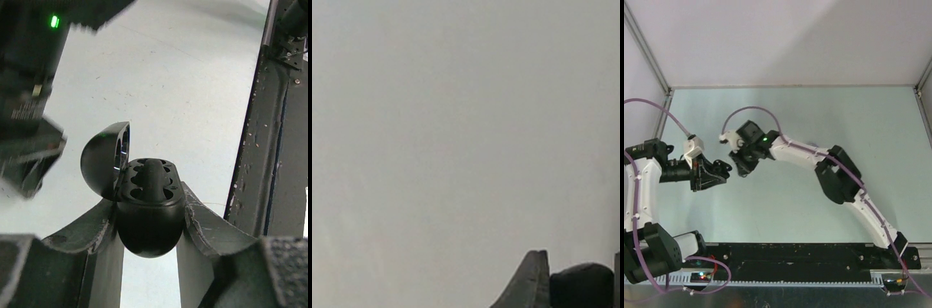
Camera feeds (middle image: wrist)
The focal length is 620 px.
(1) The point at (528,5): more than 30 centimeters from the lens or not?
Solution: no
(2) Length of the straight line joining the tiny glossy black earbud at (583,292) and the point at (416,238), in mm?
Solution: 64 millimeters
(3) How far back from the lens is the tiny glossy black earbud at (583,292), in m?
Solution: 0.135 meters
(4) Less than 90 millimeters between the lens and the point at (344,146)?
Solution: no
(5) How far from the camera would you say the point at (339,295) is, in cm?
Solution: 20.0 centimeters
